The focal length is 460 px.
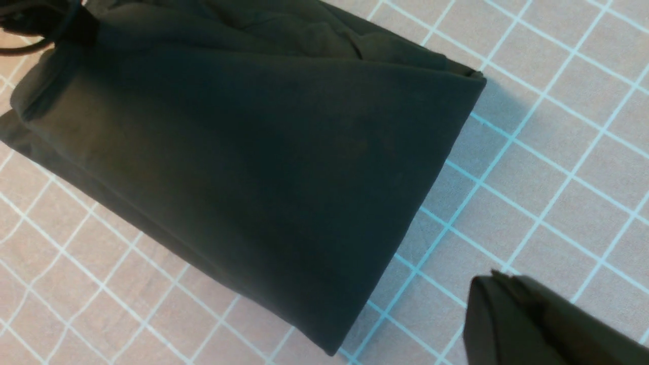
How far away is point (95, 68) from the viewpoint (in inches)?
14.76

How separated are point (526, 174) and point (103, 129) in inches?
12.87

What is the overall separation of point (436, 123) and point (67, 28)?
0.290 m

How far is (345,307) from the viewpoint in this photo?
32.3 cm

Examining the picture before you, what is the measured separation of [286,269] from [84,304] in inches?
6.90

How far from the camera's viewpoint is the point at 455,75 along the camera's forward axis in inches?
13.21

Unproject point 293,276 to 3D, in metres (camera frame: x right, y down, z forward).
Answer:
(-0.029, 0.061, 0.329)

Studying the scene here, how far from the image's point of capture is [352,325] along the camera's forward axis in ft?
1.105

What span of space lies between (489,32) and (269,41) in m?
0.172

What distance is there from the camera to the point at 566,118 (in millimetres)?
337

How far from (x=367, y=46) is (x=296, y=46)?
0.186 ft

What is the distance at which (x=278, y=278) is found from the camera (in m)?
0.330

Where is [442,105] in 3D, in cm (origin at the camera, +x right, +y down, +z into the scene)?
(7.9, -6.2, 33.4)

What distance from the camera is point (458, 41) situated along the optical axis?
0.358 meters

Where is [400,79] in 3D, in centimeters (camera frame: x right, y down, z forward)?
(4.9, -8.2, 33.9)

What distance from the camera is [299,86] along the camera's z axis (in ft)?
1.153

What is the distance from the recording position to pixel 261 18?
0.376m

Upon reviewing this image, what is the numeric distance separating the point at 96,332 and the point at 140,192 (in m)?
0.118
